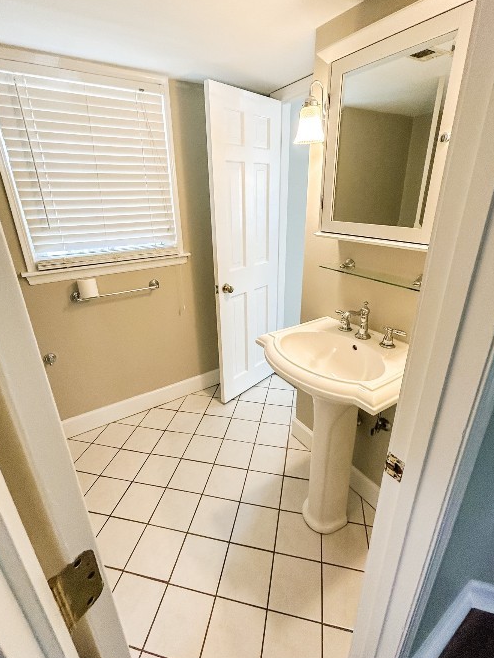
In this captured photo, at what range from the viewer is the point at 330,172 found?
4.27 ft

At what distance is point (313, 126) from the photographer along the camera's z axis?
49.6 inches

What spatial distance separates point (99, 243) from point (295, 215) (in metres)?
1.50

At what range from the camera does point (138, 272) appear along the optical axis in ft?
6.51

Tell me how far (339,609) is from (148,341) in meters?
1.71

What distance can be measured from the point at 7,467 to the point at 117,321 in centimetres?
178

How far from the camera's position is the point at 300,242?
262 centimetres

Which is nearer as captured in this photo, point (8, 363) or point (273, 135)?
point (8, 363)

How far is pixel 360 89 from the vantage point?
115 centimetres

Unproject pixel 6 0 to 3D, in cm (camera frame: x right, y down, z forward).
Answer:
(-83, -113, 100)

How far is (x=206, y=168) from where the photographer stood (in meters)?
2.04

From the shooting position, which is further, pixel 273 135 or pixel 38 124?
pixel 273 135

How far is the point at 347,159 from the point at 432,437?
113 centimetres

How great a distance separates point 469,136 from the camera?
0.43 m

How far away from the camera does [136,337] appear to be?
6.95 feet

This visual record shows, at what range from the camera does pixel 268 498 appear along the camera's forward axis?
1604mm

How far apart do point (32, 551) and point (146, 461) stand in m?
1.65

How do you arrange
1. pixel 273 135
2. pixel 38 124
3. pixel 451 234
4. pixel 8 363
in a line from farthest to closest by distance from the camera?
pixel 273 135 → pixel 38 124 → pixel 451 234 → pixel 8 363

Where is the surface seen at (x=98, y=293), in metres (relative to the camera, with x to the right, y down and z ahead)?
(-0.90, -0.22, 1.86)

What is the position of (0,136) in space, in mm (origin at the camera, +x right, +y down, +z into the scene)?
(-1185, -930, 1431)

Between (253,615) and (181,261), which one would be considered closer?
(253,615)

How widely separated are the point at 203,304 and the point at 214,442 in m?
0.98

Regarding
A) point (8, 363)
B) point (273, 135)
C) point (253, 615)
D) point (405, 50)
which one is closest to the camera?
point (8, 363)
